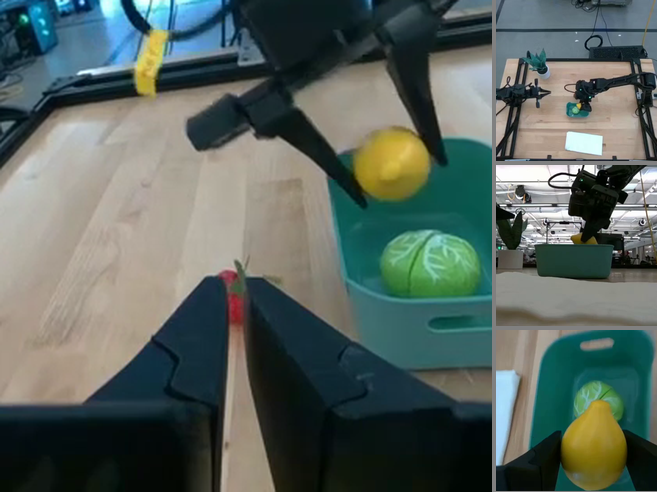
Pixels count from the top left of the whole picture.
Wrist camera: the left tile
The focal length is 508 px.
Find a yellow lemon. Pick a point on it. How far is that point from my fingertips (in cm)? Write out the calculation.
Where the fingertips would meet: at (238, 304), depth ≈ 11.0 cm
Yellow lemon: at (391, 164), depth ≈ 26.7 cm
Ahead = object depth - fingertip depth = 26.7 - 11.0 = 15.7 cm
Right of the fingertips ≈ 9.6 cm
Down from the fingertips ≈ -4.6 cm
Distance = √(ahead² + right² + down²) = √(15.7² + 9.6² + (-4.6)²) = 19.0 cm
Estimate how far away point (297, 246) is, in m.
0.362
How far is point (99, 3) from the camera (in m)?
5.204
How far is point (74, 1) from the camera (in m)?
5.010
